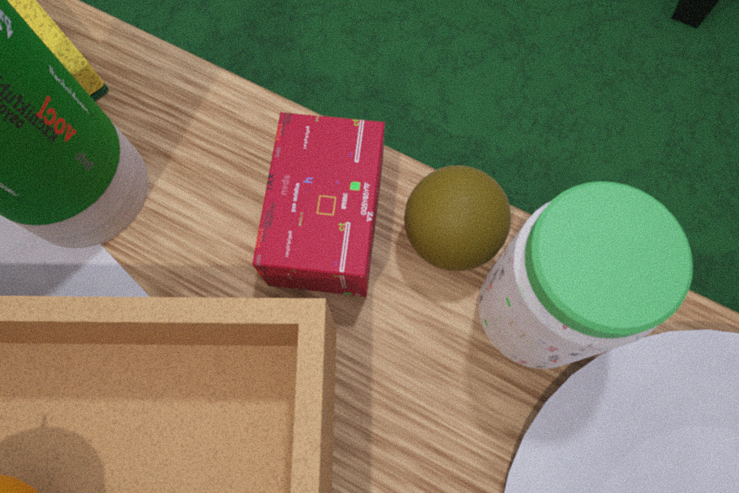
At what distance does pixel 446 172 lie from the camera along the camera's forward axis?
29.1 centimetres

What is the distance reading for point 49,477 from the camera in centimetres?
29.2

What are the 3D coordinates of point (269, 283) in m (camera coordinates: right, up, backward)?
(-0.056, -0.020, -0.317)

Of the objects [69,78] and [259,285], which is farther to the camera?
[259,285]

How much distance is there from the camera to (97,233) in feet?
1.05

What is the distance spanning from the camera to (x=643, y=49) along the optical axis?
4.189ft

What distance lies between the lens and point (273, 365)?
1.012 feet

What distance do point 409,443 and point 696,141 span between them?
1.18 meters

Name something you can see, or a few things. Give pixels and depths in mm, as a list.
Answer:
- ball [457, 218]: 278 mm

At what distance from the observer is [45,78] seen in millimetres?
236

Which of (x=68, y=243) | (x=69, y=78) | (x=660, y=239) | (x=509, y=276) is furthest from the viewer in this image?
(x=68, y=243)

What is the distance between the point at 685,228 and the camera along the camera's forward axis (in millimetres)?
1148

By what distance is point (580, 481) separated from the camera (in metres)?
0.28

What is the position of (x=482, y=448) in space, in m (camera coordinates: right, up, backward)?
(0.059, -0.106, -0.297)

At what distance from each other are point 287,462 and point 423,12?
1.22 meters

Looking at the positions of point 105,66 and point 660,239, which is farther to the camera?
point 105,66

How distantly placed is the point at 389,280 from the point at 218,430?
0.403 feet

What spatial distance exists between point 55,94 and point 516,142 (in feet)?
3.53
